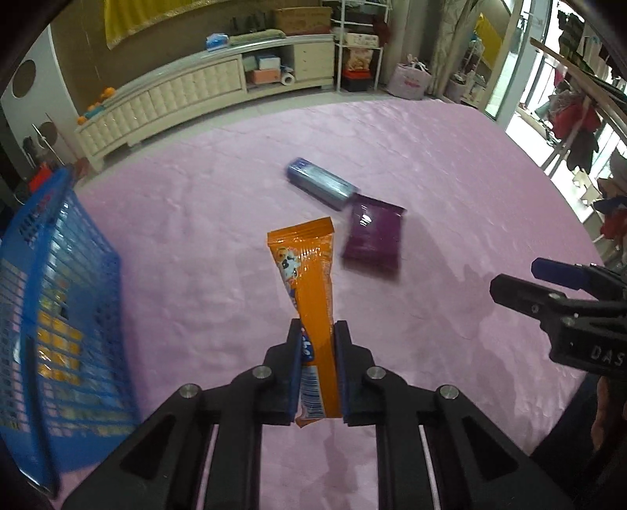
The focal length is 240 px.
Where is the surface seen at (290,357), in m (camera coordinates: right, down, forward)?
(-0.010, 0.036, 0.086)

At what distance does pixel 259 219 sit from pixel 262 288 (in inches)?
2.83

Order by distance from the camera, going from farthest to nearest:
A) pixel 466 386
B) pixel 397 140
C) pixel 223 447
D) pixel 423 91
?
pixel 423 91, pixel 397 140, pixel 466 386, pixel 223 447

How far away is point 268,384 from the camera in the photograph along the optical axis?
0.234ft

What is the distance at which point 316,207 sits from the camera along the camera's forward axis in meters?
0.23

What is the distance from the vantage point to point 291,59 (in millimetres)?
1011

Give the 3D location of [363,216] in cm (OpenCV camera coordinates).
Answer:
(4.3, -4.3, 22.0)

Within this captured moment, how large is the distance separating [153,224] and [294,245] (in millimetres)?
197

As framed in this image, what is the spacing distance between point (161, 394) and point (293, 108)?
1.35m

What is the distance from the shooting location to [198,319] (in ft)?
0.57

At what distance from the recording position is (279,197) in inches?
9.36

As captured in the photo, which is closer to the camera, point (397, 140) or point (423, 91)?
point (397, 140)

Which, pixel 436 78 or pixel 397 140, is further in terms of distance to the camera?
pixel 436 78

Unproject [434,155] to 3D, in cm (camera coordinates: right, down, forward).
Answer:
(16.6, -15.2, 28.8)

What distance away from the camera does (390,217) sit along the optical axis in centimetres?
21.8

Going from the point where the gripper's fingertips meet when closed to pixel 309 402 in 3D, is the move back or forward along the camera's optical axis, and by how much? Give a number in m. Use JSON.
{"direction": "back", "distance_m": 0.031}

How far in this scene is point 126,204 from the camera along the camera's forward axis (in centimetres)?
23.7

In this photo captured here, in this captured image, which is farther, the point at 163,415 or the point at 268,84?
the point at 268,84

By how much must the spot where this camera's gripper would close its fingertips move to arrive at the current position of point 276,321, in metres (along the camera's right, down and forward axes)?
(-0.031, 0.010, 0.046)

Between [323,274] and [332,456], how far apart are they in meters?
0.13

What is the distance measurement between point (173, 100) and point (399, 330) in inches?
57.09

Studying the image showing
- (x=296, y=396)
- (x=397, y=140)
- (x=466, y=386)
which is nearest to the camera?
(x=296, y=396)

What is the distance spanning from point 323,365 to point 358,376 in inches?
1.10

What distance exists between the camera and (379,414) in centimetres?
6.2

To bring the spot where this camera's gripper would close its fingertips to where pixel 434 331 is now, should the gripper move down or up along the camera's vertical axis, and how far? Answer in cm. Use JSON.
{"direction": "down", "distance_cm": 2.1}

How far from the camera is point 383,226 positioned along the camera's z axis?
0.702 ft

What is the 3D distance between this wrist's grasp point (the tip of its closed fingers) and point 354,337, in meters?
0.05
